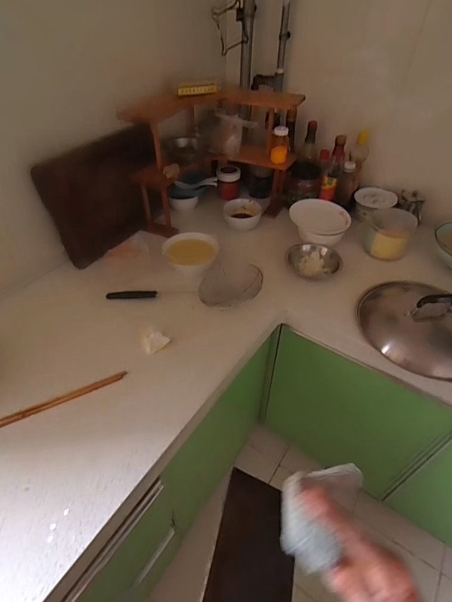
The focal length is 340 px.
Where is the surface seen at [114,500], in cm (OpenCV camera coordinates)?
(-17.2, 30.9, 52.0)

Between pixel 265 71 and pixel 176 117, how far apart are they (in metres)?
0.301

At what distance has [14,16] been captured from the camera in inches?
42.45

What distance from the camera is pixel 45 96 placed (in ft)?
3.916

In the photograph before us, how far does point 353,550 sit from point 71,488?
446mm

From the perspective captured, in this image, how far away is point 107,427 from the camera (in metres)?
0.620

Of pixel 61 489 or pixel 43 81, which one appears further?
pixel 43 81

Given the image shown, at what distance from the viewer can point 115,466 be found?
1.836 feet

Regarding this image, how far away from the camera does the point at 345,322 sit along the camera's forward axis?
0.771 meters

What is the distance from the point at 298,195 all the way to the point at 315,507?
0.941 metres

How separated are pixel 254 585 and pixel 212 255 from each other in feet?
2.228

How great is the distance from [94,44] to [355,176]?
106.5 cm

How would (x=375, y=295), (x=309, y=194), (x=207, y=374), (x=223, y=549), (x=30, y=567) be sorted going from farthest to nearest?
(x=309, y=194) → (x=375, y=295) → (x=207, y=374) → (x=30, y=567) → (x=223, y=549)

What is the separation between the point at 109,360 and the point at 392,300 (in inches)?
27.81

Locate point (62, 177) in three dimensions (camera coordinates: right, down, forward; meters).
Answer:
(-0.379, -0.286, 0.782)

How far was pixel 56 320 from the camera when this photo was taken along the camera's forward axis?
0.767 metres

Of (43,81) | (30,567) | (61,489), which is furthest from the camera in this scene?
(43,81)

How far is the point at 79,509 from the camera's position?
51.4cm

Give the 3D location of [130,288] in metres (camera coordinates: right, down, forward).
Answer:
(-0.242, -0.032, 0.850)

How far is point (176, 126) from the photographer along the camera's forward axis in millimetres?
1058

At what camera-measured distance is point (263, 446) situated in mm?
1365

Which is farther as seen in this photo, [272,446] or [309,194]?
[272,446]

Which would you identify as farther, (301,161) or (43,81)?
(43,81)
